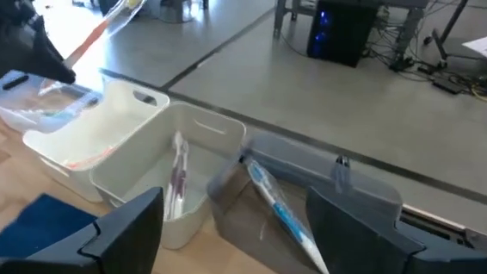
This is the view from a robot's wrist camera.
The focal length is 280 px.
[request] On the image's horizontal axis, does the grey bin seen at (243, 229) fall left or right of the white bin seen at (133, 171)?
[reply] right
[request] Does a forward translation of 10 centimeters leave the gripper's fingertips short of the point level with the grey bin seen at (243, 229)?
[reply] yep
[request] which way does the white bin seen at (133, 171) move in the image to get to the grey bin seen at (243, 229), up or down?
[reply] down
